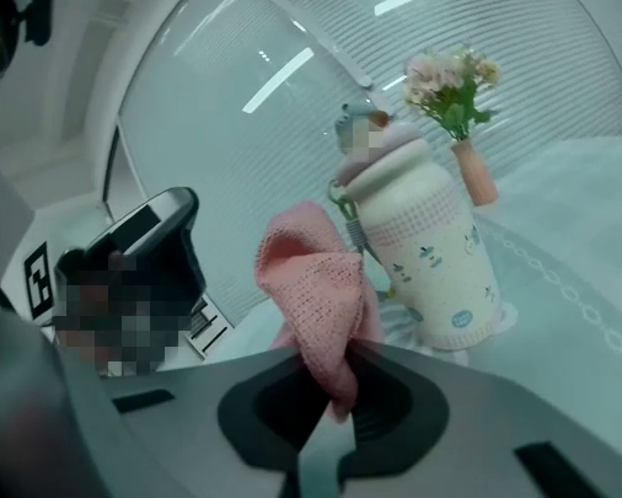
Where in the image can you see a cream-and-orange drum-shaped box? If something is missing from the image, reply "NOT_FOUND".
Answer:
NOT_FOUND
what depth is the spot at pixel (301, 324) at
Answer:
77 millimeters
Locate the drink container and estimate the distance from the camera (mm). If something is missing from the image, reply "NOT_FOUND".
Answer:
(423, 247), 94 millimeters
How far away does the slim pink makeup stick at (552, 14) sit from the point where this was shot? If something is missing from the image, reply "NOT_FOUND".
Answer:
NOT_FOUND
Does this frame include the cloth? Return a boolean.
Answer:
true
